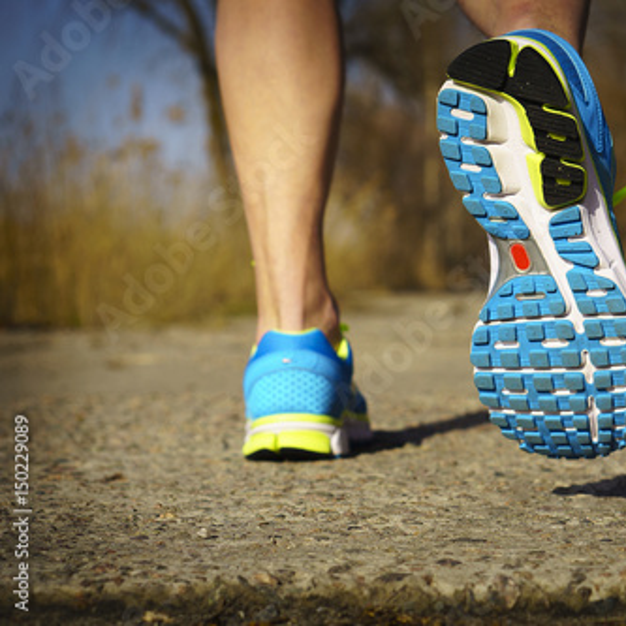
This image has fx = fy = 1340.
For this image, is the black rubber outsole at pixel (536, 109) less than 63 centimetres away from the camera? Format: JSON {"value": false}
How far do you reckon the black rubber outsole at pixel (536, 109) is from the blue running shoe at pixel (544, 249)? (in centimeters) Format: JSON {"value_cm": 8.8}
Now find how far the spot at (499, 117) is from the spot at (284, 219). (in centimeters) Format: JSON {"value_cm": 23.2}
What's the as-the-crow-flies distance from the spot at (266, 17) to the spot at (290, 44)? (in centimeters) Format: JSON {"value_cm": 2.7}
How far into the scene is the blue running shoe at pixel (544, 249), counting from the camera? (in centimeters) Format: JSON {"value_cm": 85.3}
